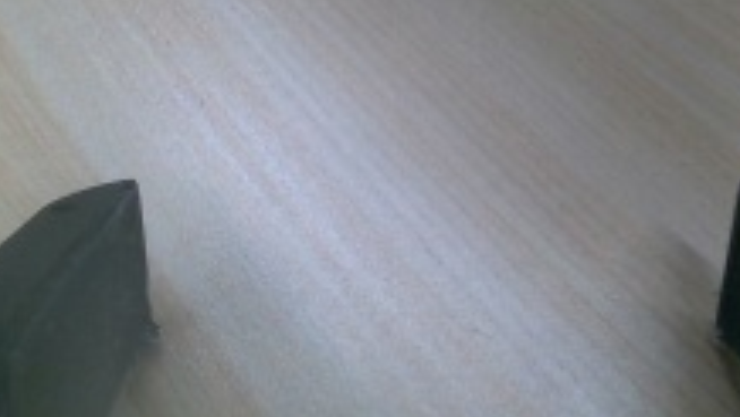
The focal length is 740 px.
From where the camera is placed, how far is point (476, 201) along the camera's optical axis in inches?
4.39

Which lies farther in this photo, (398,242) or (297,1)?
(297,1)

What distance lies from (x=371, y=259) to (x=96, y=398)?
44mm

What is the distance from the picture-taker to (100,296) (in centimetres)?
7.7

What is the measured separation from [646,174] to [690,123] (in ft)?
0.04

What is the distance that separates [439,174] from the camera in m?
0.11

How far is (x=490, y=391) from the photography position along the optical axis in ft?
0.33

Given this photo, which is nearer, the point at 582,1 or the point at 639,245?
the point at 639,245

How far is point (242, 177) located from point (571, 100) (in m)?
0.05

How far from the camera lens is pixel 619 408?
9.8cm

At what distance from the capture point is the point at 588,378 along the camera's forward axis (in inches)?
3.92

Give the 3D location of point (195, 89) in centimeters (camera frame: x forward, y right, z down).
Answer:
(12.2, -2.9, -2.0)

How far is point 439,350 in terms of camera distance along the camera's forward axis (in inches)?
4.00

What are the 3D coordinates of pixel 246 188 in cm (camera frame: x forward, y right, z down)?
(11.3, -1.9, -0.3)

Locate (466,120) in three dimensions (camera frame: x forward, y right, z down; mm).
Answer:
(118, 16, -14)

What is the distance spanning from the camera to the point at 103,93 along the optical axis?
121 millimetres

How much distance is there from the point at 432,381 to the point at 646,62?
6.5 centimetres

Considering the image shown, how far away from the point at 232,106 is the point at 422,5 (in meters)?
0.04

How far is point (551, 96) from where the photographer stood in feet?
0.39
